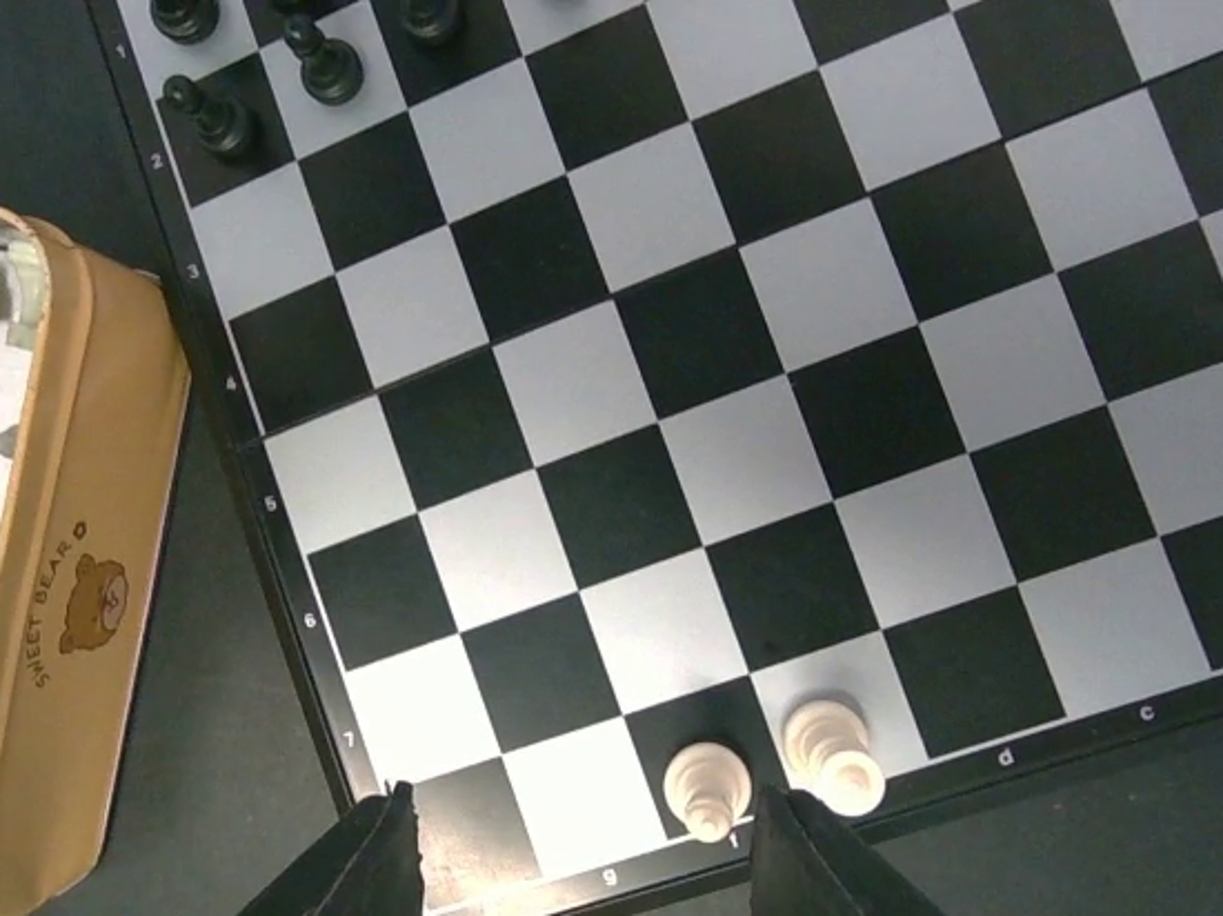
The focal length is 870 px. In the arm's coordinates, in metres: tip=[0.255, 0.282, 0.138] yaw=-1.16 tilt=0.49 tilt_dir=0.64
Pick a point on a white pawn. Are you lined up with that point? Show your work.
White pawn: at (706, 783)
Spot straight below the gripper: (642, 687)
Gap right in the picture ~ 0.014 m
Gap up in the picture ~ -0.019 m
Picture right, in the arm's axes = (cos(yaw), sin(yaw)) = (cos(-1.16), sin(-1.16)) = (0.399, -0.917)
Picture up, in the arm's axes = (-sin(yaw), cos(yaw)) = (0.917, 0.399)
Move = gap right * picture right + gap up * picture up = 0.014 * (0.399, -0.917) + (-0.019) * (0.917, 0.399) = (-0.012, -0.020) m
Goal = tip + move = (0.255, 0.282) + (-0.012, -0.020) = (0.243, 0.262) m
Length of the move = sqrt((-0.012)**2 + (-0.020)**2) = 0.023 m
Lined up (within 0.02 m)? 0.023 >= 0.02, so no
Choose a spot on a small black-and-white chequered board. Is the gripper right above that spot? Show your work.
Small black-and-white chequered board: at (699, 365)
Spot straight below the gripper: (642, 687)
Gap right in the picture ~ 0.013 m
Gap up in the picture ~ 0.076 m
Picture right, in the arm's axes = (cos(yaw), sin(yaw)) = (cos(-1.16), sin(-1.16)) = (0.399, -0.917)
Picture up, in the arm's axes = (-sin(yaw), cos(yaw)) = (0.917, 0.399)
Move = gap right * picture right + gap up * picture up = 0.013 * (0.399, -0.917) + 0.076 * (0.917, 0.399) = (0.075, 0.018) m
Goal = tip + move = (0.255, 0.282) + (0.075, 0.018) = (0.330, 0.300) m
Length of the move = sqrt(0.075**2 + 0.018**2) = 0.077 m
Lined up (within 0.02 m)? 0.077 >= 0.02, so no
